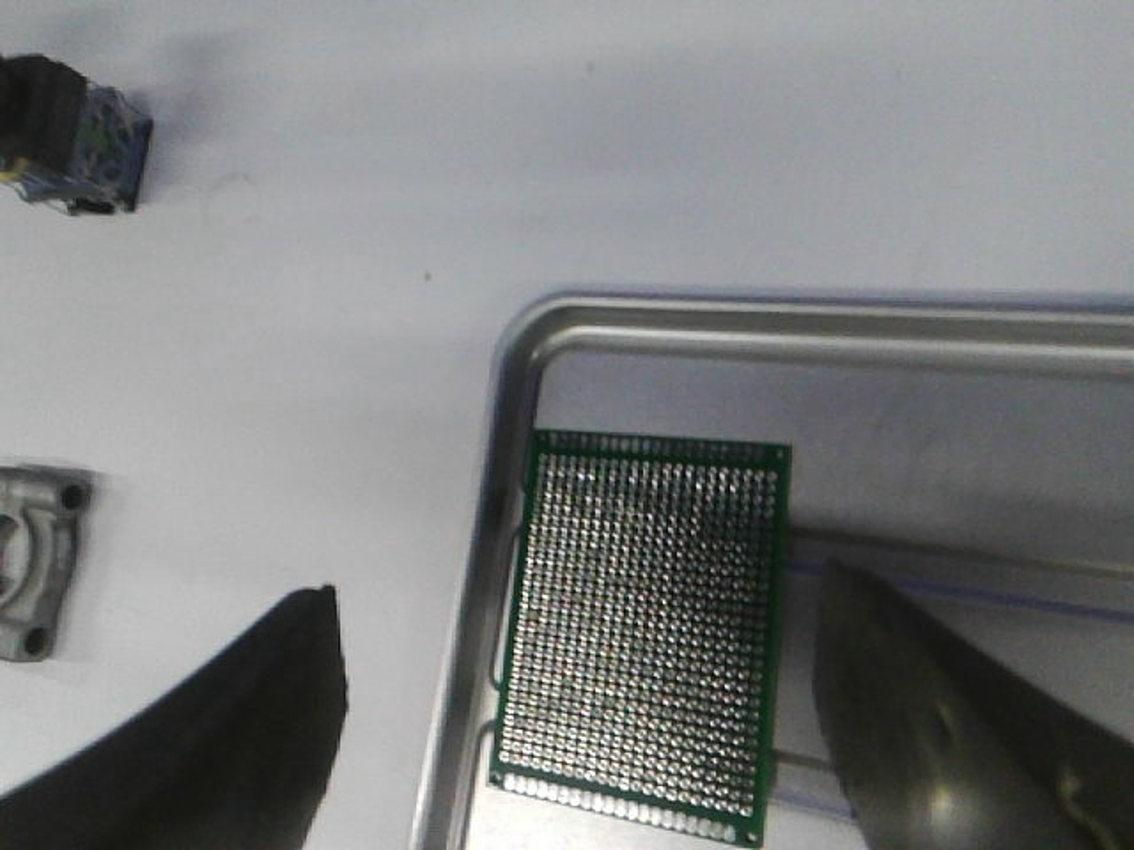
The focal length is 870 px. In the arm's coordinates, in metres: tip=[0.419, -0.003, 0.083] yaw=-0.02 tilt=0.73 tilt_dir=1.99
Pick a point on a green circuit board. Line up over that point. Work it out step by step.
Green circuit board: pixel (644, 620)
Where the gripper would land: (695, 646)
Error right in the image ≈ -0.010 m
Error up in the image ≈ 0.006 m
Image right, in the arm's axes = (cos(yaw), sin(yaw)) = (cos(-0.02), sin(-0.02)) = (1.000, -0.020)
Image up, in the arm's axes = (-sin(yaw), cos(yaw)) = (0.020, 1.000)
Move = error right * image right + error up * image up = -0.010 * (1.000, -0.020) + 0.006 * (0.020, 1.000) = (-0.010, 0.006) m
Target = tip + move = (0.419, -0.003) + (-0.010, 0.006) = (0.409, 0.003) m
Distance to move = sqrt((-0.010)^2 + 0.006^2) = 0.012 m
Lined up before moving (within 0.02 m)? 0.012 < 0.02, so yes
